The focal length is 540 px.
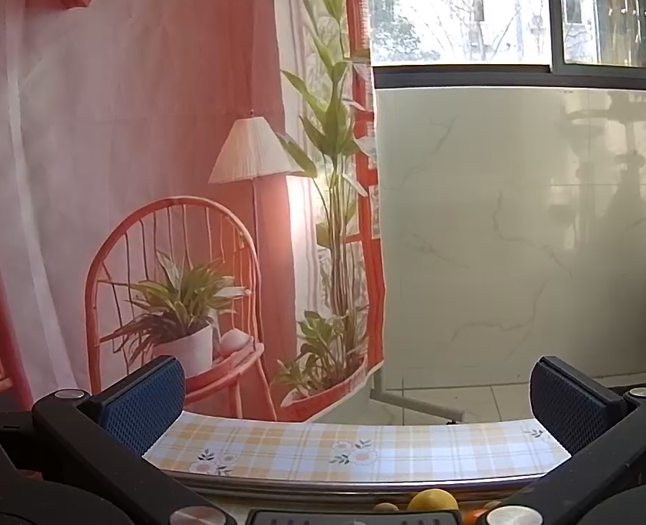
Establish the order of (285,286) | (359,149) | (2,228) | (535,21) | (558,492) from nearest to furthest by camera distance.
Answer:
(558,492), (2,228), (285,286), (359,149), (535,21)

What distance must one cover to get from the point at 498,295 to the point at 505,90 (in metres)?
0.642

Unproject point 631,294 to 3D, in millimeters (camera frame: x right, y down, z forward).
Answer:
(1034, 120, 1600)

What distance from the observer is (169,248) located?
92.3cm

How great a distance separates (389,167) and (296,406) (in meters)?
0.751

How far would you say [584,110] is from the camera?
1487 mm

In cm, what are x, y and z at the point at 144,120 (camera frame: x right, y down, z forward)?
(-29.9, -23.2, 84.4)

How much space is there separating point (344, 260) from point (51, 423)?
1290 mm

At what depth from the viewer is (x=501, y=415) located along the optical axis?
5.202 feet

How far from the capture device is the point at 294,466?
2.230ft

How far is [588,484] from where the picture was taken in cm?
6.7

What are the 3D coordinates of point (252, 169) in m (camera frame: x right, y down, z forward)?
(-0.142, -0.185, 1.067)

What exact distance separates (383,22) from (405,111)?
32.7 centimetres

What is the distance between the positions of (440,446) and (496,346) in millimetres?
1064

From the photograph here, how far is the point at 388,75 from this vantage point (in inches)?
62.73

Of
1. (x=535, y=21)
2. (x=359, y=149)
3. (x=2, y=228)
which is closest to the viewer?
(x=2, y=228)

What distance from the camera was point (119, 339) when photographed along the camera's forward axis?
856 millimetres

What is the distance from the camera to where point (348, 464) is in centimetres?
68.0

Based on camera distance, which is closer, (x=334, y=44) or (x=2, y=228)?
(x=2, y=228)

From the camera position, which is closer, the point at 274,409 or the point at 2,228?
the point at 2,228

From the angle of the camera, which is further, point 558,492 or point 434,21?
point 434,21

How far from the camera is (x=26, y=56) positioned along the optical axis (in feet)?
2.140

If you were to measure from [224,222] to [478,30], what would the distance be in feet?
3.617
